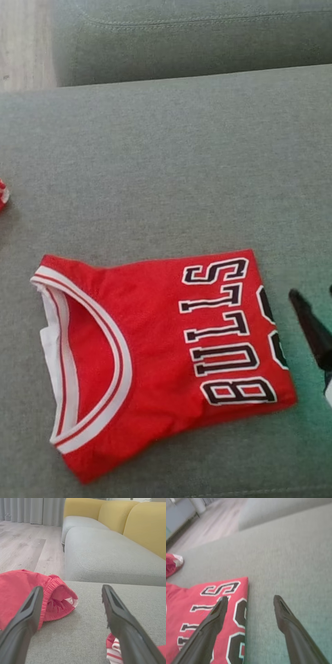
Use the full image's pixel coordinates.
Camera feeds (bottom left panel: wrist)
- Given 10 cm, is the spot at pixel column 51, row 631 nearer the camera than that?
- no
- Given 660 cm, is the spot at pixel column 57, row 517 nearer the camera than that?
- yes
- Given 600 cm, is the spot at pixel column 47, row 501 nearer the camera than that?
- yes
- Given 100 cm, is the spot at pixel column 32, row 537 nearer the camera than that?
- no
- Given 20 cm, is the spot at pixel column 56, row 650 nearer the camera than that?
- no
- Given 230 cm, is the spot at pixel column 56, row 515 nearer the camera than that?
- no
